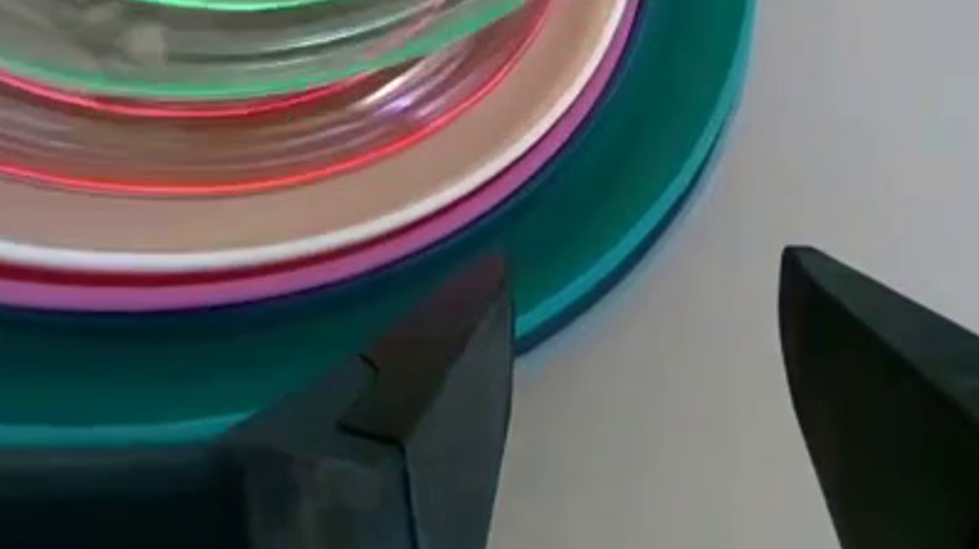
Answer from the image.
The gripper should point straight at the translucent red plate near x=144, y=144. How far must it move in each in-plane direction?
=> 7.6 cm left and 1.5 cm up
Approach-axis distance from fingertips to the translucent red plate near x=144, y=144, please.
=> About 2.3 cm
